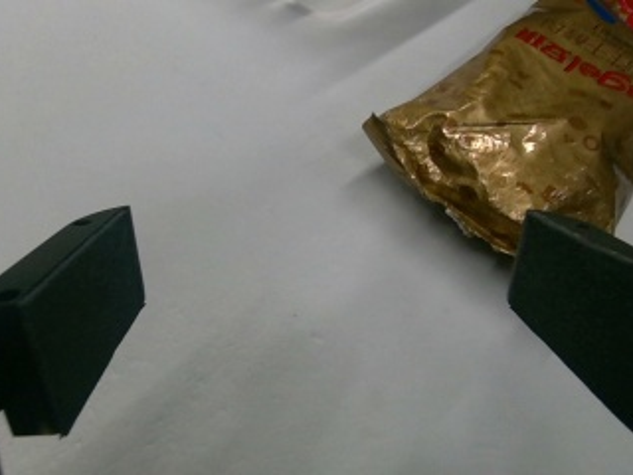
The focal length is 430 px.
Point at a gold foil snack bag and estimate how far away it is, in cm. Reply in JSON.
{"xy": [533, 133], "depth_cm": 14.7}
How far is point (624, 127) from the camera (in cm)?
15.2
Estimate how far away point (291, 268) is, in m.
0.148
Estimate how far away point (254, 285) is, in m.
0.143
